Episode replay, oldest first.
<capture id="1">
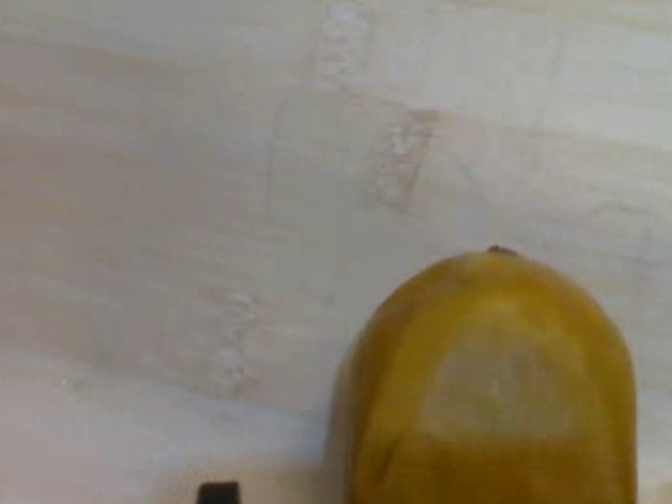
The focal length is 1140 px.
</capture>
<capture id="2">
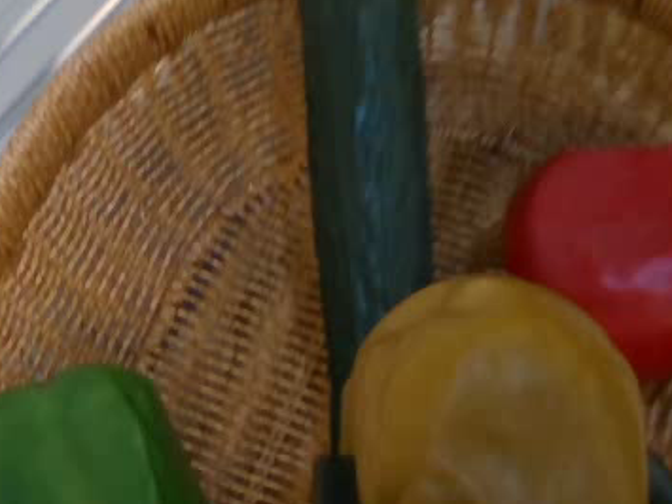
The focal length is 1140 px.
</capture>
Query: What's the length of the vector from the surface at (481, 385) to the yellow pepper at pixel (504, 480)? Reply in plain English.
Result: Looks like 13mm.
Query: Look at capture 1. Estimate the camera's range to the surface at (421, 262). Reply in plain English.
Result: That's 244mm.
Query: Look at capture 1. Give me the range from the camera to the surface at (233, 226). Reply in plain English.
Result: Looks like 253mm.
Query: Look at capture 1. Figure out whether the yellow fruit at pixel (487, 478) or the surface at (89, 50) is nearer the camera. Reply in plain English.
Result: Closer: the yellow fruit at pixel (487, 478)
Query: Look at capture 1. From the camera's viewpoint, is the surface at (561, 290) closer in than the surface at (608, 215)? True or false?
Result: true
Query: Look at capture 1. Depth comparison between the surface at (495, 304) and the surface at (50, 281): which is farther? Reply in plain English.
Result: The surface at (50, 281), it's more distant.
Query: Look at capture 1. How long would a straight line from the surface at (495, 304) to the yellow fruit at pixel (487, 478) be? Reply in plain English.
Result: I'd say 29mm.
